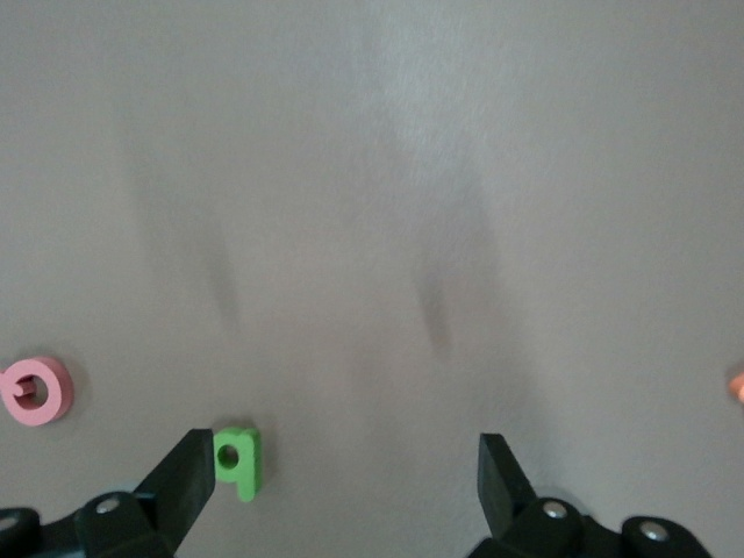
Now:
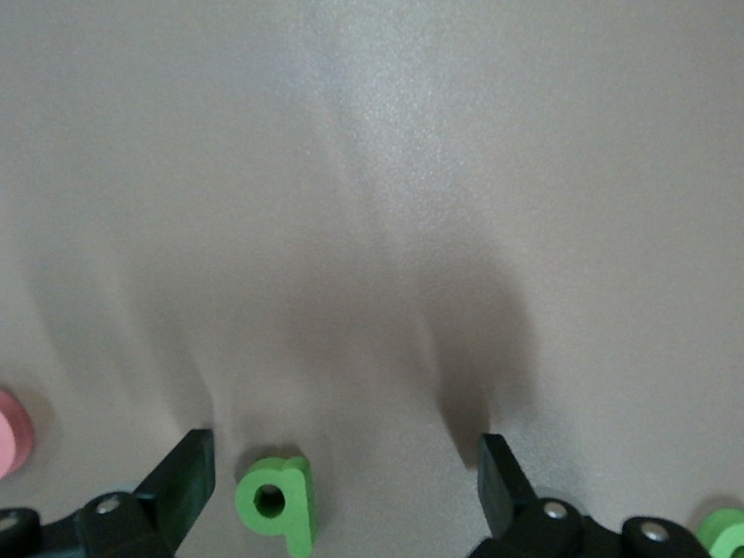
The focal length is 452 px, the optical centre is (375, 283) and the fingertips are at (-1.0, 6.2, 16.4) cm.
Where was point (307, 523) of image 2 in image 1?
[253, 476]
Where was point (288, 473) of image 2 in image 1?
[242, 438]
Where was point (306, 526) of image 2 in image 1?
[252, 477]
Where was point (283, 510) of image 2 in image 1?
[237, 465]
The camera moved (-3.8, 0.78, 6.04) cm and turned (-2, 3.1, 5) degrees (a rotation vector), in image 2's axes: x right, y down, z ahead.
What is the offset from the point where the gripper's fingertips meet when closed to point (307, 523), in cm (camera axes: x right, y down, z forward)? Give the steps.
Same point in image 1: (253, 476)
Lens distortion: small
With the camera's turn undone = (253, 476) rotated by (2, -3.1, -5) degrees = (245, 471)
Disparity in x = 245 - 307 = -62 px
Pixels from centre = 245 - 375 = -130 px
Depth = (focal length * move right - pixels from centre * move ahead) / disparity = (452 * (-3.8) - (-130) * 6.04) / (-62) = (-1717.6 - (-785.2)) / (-62) = -932.4 / (-62) = 15.0 cm
Right of the camera = (x - centre x) * depth / focal length = (307 - 375) * 15.0 / 452 = -2.3 cm
Down from the camera = (y - centre y) * depth / focal length = (523 - 283) * 15.0 / 452 = 8.0 cm
From the fingertips = (right, down, depth) - fingertips = (-2.3, 8.0, 15.0) - (-1.0, 6.2, 16.4) = (-1.3, 1.8, -1.4) cm
Would the fingertips close on that exact spot? maybe
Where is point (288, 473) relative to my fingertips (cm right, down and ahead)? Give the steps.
Same point in image 1: (242, 438)
Lens distortion: small
With the camera's turn undone = (242, 438) rotated by (2, -3.1, -5) degrees = (230, 435)
Disparity in x = 230 - 288 = -58 px
Pixels from centre = 230 - 375 = -145 px
Depth = (focal length * move right - pixels from centre * move ahead) / disparity = (452 * (-3.8) - (-145) * 6.04) / (-58) = (-1717.6 - (-875.8)) / (-58) = -841.8 / (-58) = 14.5 cm
Right of the camera = (x - centre x) * depth / focal length = (288 - 375) * 14.5 / 452 = -2.8 cm
Down from the camera = (y - centre y) * depth / focal length = (473 - 283) * 14.5 / 452 = 6.1 cm
From the fingertips = (right, down, depth) - fingertips = (-2.8, 6.1, 14.5) - (-1.0, 6.2, 16.4) = (-1.8, -0.1, -1.9) cm
Would the fingertips close on that exact spot? yes
